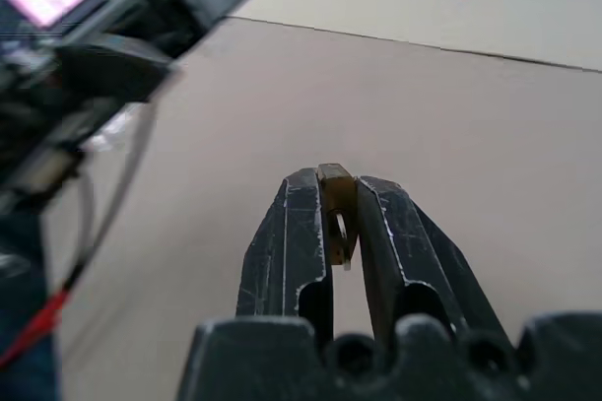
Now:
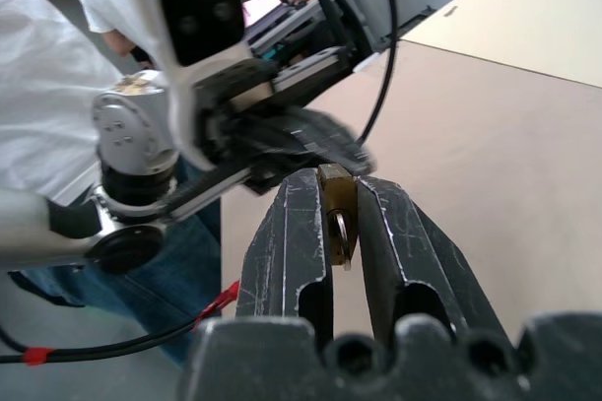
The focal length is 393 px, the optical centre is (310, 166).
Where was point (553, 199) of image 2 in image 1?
[387, 151]
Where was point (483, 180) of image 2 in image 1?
[324, 145]
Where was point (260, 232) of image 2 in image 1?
on the gripper
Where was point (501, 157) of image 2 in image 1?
[338, 119]
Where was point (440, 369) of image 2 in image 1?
on the gripper
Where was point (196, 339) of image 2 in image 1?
on the gripper
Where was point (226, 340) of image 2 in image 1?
on the gripper
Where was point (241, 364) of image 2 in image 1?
on the gripper
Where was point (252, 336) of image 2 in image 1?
on the gripper
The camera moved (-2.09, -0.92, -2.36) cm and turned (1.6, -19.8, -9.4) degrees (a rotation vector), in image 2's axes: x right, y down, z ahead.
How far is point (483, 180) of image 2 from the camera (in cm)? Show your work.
Match in image 1: (324, 145)
Lens distortion: small
Corrected for the turn = (324, 145) rotated by (-1.6, 19.8, 9.4) degrees = (469, 169)
Parallax in x = 469 − 483 = -14 px
Pixels from centre = 469 − 310 = 159 px
Depth = (focal length × move right − pixels from centre × move ahead) ÷ parallax = (393 × (-2.09) − 159 × (-2.36)) ÷ (-14) = (-821.37 − (-375.24)) ÷ (-14) = -446.13 ÷ (-14) = 31.9 cm
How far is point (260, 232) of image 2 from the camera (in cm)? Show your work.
Match in image 1: it moves with the camera, so can't triangulate
Estimated depth ≈ 7.2 cm
